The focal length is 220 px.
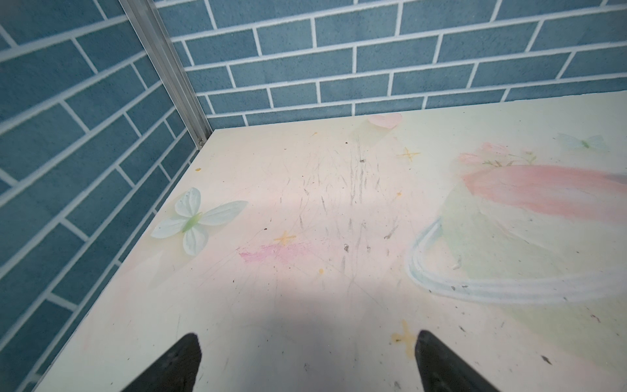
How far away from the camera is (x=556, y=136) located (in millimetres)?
279

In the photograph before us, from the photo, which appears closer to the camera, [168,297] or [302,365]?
[302,365]

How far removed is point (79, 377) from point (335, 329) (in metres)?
0.213

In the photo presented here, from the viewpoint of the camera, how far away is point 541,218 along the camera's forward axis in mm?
209

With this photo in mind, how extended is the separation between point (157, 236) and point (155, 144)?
0.604 feet

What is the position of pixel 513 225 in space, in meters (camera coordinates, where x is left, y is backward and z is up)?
(-0.198, -0.208, -0.010)

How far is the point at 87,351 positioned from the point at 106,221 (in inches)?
6.31

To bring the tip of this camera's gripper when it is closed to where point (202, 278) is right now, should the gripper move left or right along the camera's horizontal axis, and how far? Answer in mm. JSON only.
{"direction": "left", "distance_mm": 102}

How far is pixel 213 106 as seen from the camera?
1.462 ft

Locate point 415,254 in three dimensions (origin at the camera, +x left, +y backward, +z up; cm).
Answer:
(-10.2, -20.4, -3.5)

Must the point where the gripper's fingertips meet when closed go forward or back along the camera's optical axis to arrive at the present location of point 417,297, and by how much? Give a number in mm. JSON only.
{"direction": "forward", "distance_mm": 85}

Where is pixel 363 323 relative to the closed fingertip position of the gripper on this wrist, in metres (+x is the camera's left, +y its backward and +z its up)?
(-0.047, -0.079, -0.030)

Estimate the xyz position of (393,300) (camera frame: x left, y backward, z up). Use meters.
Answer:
(-0.073, -0.180, -0.066)

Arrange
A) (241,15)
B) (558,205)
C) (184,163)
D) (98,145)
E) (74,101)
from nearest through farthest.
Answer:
(558,205), (74,101), (98,145), (241,15), (184,163)

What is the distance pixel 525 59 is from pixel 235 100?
1.587ft

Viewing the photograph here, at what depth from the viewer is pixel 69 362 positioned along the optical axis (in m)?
0.189

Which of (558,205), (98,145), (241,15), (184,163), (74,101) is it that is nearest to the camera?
(558,205)

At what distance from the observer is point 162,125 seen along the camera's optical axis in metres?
0.387

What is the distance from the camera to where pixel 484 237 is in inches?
8.04

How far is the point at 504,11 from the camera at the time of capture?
0.992 feet

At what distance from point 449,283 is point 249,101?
427mm

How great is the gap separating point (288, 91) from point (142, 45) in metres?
0.237

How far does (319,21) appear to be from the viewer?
0.332 m

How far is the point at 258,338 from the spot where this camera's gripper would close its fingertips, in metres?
0.100

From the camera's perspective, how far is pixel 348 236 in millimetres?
227

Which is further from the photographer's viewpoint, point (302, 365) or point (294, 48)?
point (294, 48)

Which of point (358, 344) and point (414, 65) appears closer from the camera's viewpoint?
point (358, 344)
